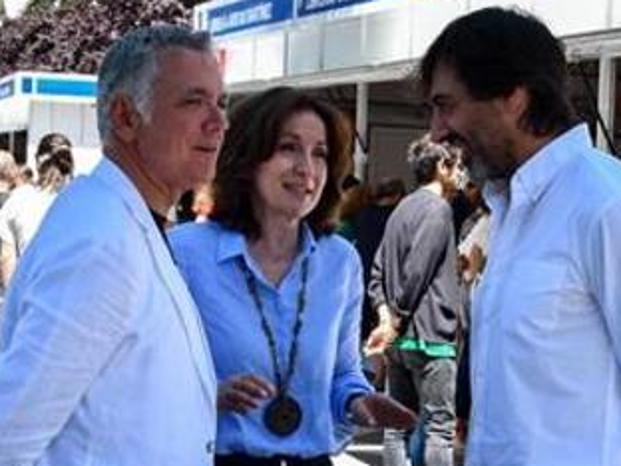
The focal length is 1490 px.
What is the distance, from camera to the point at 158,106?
8.36 feet

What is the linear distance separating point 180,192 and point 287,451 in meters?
0.78

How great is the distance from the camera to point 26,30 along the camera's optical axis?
122 ft

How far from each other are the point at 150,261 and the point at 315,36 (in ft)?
33.8

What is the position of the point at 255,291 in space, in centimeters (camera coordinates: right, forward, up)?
(-12, 331, -13)

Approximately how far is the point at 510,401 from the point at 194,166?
0.70 m

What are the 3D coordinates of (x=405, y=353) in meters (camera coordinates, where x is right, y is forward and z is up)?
(0.43, 6.79, -0.55)

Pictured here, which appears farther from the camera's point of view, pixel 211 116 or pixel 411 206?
pixel 411 206

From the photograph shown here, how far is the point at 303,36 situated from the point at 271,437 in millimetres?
9897

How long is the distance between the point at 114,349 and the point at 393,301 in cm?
447

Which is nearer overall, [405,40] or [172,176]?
[172,176]

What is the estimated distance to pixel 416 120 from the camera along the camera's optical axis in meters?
13.6

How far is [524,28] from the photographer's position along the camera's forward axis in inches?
106

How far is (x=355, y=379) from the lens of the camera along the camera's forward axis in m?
3.40

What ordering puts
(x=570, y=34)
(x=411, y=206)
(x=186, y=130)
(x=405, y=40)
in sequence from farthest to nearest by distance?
(x=405, y=40), (x=570, y=34), (x=411, y=206), (x=186, y=130)

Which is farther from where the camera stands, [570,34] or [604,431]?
[570,34]

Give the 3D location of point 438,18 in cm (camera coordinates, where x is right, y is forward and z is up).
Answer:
(89, 1033, 148)

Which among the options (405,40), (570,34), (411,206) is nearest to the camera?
(411,206)

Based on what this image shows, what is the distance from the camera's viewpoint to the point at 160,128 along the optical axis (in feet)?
8.36

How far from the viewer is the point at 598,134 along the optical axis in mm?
9283

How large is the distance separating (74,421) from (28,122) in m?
21.9

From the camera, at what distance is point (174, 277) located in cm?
247

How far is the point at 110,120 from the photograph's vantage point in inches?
101
